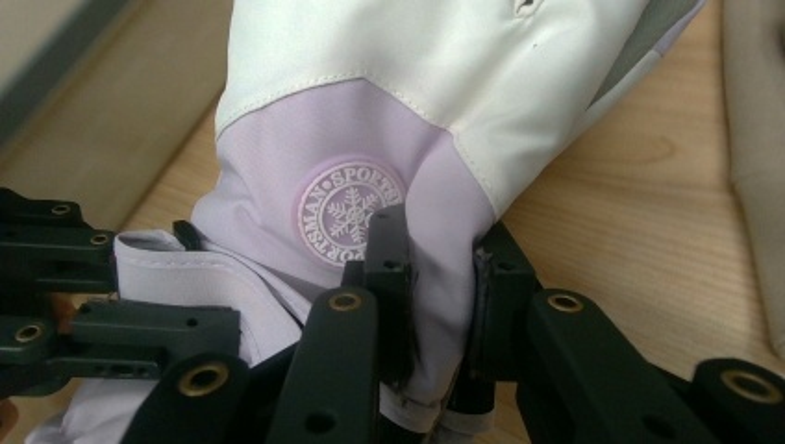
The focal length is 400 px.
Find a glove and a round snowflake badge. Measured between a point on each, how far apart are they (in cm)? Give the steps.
Glove: pixel (410, 102), depth ≈ 8.5 cm
Round snowflake badge: pixel (356, 189), depth ≈ 9.0 cm
Gap in the image plane ≈ 2.1 cm
Depth gap = 9.0 - 8.5 = 0.5 cm
Distance = √(gap in the image plane² + depth gap²) = √(2.1² + 0.5²) = 2.2 cm
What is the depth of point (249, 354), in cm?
9.7
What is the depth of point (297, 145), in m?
0.087
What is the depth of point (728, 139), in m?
0.146
